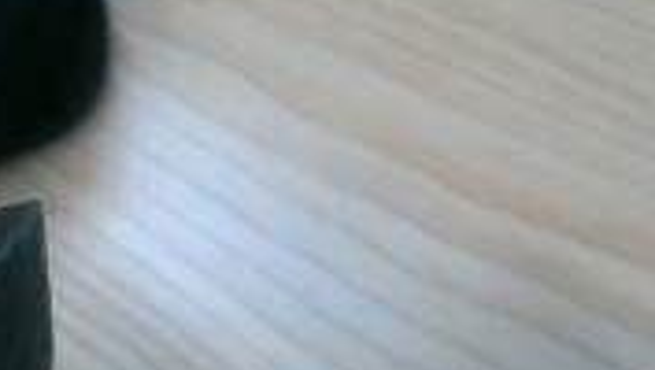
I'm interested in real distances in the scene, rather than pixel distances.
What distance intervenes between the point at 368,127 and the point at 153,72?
5.0cm

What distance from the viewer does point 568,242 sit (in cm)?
15.6

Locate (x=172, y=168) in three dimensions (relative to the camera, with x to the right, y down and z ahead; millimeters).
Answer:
(-32, -3, 164)

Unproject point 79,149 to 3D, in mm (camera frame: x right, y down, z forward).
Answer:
(-52, -7, 165)

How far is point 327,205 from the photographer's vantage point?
0.159m

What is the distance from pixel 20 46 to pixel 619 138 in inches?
5.07

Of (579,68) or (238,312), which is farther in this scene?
(579,68)

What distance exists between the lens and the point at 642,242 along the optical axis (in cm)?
15.7

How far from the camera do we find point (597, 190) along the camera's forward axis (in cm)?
16.4

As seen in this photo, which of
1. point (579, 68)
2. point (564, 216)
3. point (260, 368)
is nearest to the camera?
point (260, 368)

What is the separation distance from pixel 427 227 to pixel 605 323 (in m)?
0.037

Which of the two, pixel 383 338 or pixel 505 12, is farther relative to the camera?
pixel 505 12

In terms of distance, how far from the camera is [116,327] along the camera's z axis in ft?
0.466

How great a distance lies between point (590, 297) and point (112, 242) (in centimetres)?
9.0

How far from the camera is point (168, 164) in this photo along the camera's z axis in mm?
164

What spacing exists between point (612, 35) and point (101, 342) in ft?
0.436

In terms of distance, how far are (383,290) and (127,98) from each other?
7.1 centimetres

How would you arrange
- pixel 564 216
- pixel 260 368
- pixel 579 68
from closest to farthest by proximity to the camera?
pixel 260 368 < pixel 564 216 < pixel 579 68

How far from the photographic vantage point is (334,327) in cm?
14.4

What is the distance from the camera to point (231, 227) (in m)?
0.156

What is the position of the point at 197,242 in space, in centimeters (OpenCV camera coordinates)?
(-2.5, 1.1, 15.3)

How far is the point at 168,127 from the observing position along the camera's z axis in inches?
6.68

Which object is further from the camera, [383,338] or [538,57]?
[538,57]
